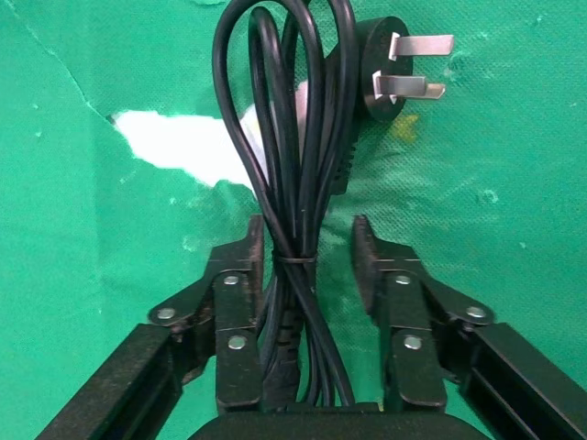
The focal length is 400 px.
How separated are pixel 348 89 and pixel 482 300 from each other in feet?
0.36

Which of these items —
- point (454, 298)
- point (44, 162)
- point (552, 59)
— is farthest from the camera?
point (44, 162)

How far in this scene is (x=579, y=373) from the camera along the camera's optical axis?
0.17m

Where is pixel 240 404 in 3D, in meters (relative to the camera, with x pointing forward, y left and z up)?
(0.082, 0.011, -0.038)

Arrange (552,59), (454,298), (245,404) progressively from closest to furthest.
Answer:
(245,404) → (454,298) → (552,59)

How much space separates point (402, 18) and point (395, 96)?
0.134 feet

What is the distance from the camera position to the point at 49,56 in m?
0.20

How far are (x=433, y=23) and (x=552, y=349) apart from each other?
14.9cm

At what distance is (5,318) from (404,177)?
24.7 cm

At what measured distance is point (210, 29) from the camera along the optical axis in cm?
18.2

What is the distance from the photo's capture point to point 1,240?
23.0cm

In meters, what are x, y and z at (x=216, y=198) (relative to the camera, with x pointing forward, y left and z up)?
(0.196, 0.038, 0.011)

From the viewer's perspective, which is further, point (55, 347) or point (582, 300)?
point (55, 347)

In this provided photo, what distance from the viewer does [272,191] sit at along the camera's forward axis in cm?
15.7

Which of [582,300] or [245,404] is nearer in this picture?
[245,404]

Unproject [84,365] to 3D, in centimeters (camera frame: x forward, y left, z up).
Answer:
(23.2, 12.4, -8.6)

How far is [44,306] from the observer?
0.757 feet

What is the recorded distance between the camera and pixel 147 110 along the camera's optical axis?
0.20 metres

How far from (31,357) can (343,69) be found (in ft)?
0.81

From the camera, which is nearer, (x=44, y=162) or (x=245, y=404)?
(x=245, y=404)

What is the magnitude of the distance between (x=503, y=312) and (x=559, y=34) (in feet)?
0.38

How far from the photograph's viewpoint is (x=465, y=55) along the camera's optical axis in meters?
0.16

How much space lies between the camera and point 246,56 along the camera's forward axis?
0.18 meters
